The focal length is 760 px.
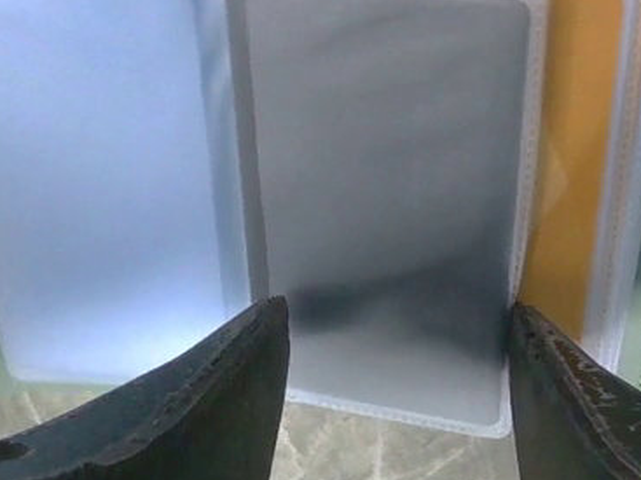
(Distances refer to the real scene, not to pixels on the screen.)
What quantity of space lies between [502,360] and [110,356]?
0.092m

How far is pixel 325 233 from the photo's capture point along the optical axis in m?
0.150

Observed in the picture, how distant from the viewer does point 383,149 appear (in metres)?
0.138

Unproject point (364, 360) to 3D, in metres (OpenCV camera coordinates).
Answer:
(0.010, 0.026, 0.162)

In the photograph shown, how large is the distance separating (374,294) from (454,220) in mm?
23

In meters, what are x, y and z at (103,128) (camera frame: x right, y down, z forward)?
(-0.042, -0.022, 0.156)

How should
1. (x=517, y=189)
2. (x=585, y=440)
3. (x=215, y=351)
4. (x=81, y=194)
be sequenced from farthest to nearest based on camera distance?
(x=81, y=194), (x=517, y=189), (x=215, y=351), (x=585, y=440)

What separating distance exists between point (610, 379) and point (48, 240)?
0.124 metres

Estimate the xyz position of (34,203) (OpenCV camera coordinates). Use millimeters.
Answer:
(-59, -8, 169)

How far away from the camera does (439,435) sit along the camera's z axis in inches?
7.25

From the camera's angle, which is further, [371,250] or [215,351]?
[371,250]

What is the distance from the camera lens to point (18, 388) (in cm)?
19.7

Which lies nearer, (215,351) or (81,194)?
(215,351)

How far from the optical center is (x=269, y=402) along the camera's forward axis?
132 mm

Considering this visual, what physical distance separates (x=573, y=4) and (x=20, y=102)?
10.9 cm

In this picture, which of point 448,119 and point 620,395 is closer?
point 620,395

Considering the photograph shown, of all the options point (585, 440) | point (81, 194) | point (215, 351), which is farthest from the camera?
point (81, 194)

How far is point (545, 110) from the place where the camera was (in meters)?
0.136

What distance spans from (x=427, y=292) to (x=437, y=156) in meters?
0.029

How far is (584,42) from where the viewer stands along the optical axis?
0.129m

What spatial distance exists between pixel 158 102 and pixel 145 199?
0.021m

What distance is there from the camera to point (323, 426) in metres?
0.188

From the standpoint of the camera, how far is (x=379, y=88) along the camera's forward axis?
13.3 cm
